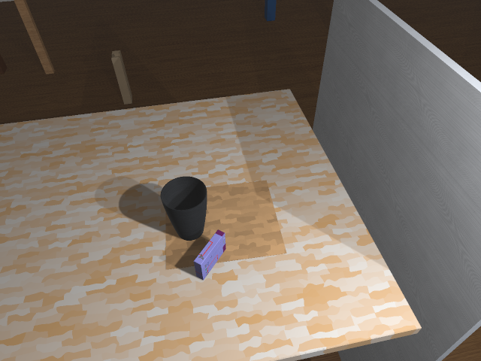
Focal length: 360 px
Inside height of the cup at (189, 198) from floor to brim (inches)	4.7 in
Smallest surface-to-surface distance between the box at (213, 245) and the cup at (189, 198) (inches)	1.6 in
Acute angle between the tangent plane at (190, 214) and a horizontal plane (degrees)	85 deg
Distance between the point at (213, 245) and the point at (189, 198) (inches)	5.5 in
